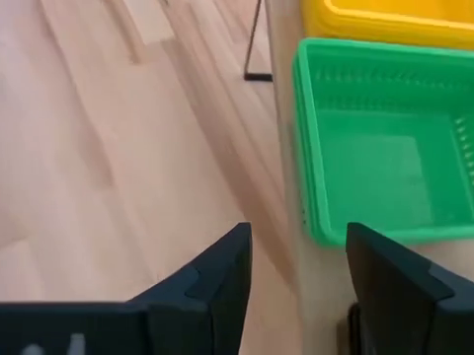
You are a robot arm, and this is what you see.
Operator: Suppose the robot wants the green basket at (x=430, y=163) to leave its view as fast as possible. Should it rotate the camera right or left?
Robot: left
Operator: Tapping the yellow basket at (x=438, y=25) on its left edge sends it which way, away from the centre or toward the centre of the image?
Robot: away from the centre
